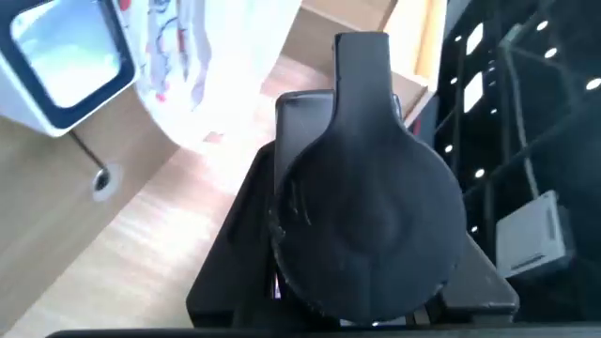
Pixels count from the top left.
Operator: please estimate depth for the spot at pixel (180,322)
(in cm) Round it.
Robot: It's roughly 42cm from the lens.
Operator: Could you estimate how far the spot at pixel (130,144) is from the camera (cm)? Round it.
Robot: Close to 44cm.
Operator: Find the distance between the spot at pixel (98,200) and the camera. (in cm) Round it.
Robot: 42cm from the camera.
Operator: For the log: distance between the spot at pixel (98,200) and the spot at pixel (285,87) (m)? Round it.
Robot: About 0.48m, straight-line.
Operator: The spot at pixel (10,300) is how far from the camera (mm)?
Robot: The camera is 354mm from the spot at pixel (10,300).
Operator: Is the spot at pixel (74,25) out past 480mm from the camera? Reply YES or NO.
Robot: NO
